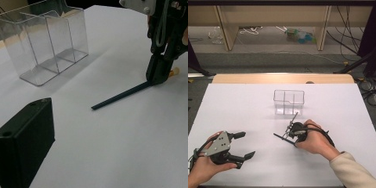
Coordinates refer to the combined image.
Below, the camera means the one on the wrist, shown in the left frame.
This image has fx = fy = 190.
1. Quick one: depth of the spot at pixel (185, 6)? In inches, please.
7.9 in
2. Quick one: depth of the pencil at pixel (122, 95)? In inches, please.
10.4 in
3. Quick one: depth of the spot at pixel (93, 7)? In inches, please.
25.4 in
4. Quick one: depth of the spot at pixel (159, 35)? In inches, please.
9.5 in
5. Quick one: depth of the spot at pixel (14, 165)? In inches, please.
2.7 in
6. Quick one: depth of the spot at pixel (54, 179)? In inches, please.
7.2 in
